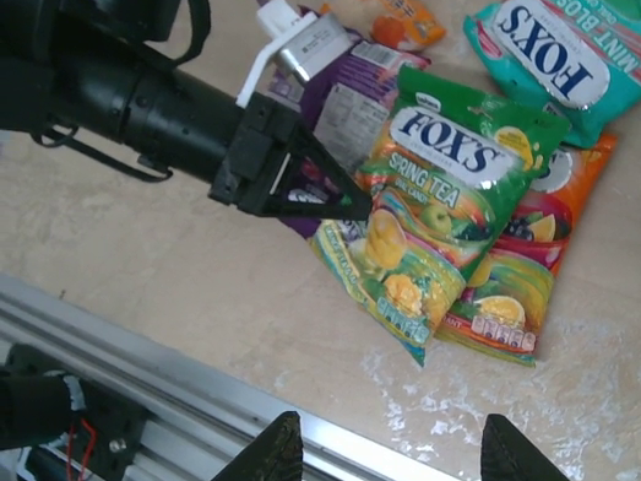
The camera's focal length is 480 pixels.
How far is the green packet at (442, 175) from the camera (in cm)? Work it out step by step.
Actual span ≈ 15.8 cm
Edges: (368, 311), (487, 94)
Span in pixels = √((487 − 368)² + (311 − 94)²) = 247 px
Distance = focal length × actual span ÷ span in pixels = 480 × 15.8 ÷ 247 = 30.7 cm
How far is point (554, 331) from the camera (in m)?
0.314
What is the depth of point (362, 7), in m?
0.389
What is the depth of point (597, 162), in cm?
30.5
